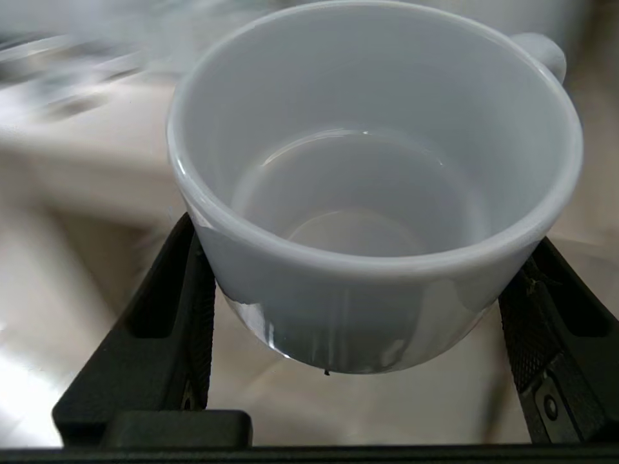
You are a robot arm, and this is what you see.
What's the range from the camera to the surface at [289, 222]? Roughly 12.9 cm.
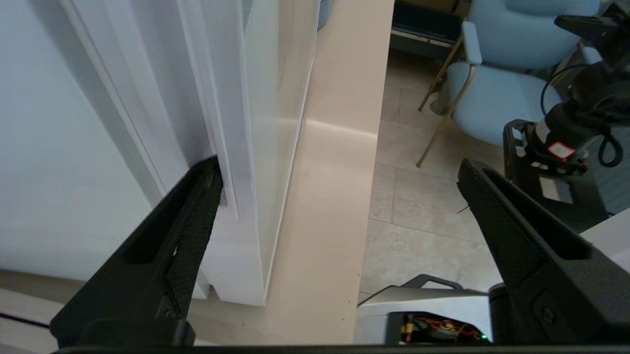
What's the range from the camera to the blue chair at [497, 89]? Roughly 145.8 cm.
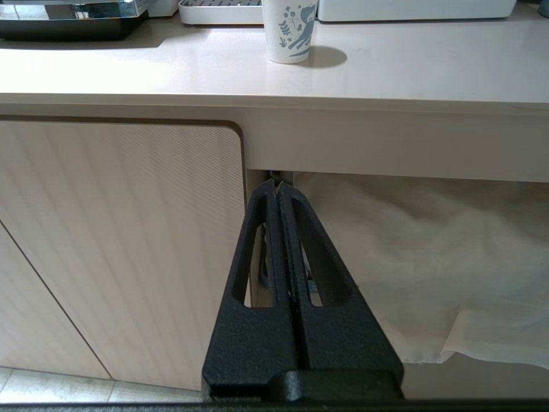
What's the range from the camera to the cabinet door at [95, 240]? Roughly 57.9 cm.
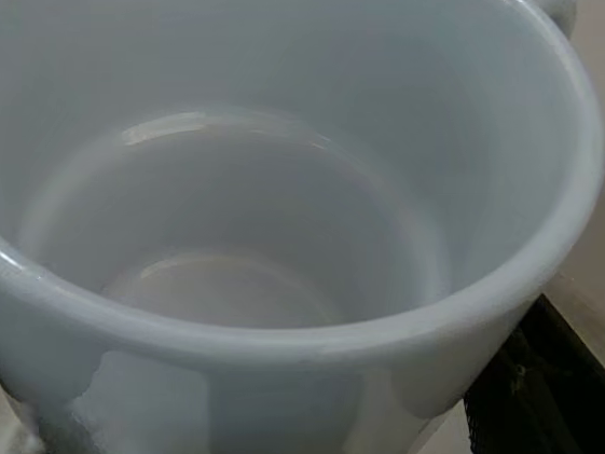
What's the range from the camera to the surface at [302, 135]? Roughly 13.2 cm.
